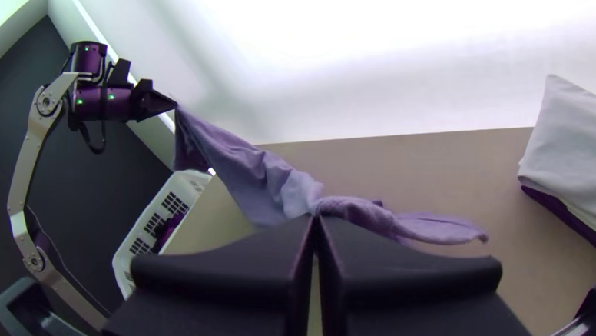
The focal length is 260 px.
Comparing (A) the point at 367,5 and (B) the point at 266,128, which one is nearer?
(A) the point at 367,5

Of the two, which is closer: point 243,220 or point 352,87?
point 352,87

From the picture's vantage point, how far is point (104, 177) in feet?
4.237

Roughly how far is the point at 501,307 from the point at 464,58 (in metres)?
0.491

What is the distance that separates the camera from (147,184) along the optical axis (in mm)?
1528

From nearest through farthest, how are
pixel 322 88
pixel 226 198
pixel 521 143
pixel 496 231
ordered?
pixel 496 231 → pixel 521 143 → pixel 322 88 → pixel 226 198

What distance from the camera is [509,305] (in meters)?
0.216

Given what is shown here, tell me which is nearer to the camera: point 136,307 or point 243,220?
point 136,307

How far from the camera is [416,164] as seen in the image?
17.89 inches

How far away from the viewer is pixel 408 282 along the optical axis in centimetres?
3.7

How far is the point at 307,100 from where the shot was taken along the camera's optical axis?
0.652 meters

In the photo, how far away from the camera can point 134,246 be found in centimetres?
98.1

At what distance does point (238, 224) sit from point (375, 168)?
1.139ft

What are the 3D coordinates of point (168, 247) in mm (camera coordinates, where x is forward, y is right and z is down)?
(728, -405, 253)

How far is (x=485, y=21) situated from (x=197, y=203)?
0.879m

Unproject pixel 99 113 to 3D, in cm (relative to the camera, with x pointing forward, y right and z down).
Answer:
(32.6, -32.0, -7.9)

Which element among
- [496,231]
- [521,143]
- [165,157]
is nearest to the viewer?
[496,231]

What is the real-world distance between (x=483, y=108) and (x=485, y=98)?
0.024 metres

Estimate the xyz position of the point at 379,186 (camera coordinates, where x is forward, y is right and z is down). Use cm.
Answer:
(47.2, 14.9, 3.5)

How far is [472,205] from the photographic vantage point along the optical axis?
339 millimetres

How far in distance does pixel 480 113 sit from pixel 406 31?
0.231m

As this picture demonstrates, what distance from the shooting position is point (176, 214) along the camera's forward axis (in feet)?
3.655

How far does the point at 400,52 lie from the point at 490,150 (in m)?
0.248
